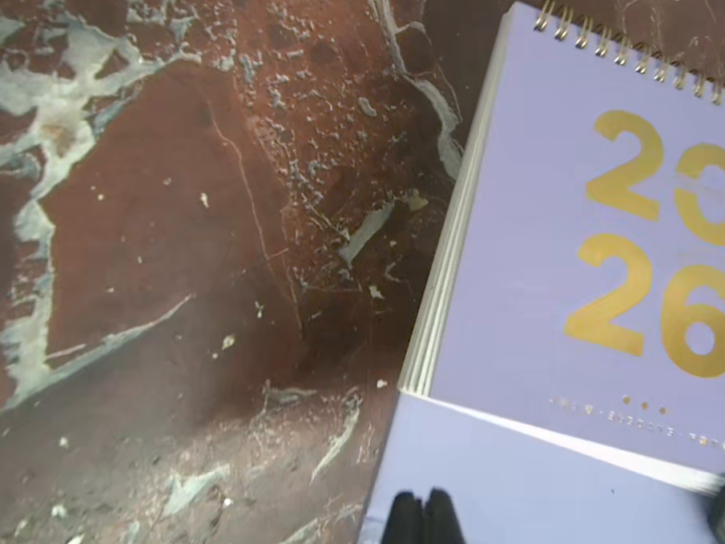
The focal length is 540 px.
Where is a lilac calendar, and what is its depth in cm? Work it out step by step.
Location: (632, 300)
Endpoints: (608, 445), (707, 78)
Span in the image = √((707 - 608)² + (445 - 78)²) = 380 px
Physical span ≈ 13.4 cm
Distance from the camera = focal length × physical span / span in the image = 540 × 13.4 / 380 = 19.0 cm
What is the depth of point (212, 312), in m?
0.199
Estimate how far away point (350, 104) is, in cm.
22.6
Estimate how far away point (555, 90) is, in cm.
19.4
